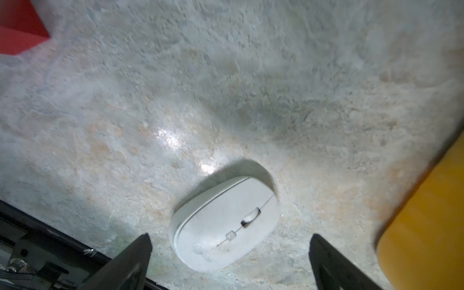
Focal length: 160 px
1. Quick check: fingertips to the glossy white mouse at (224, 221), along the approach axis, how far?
About 22 mm, forward only.
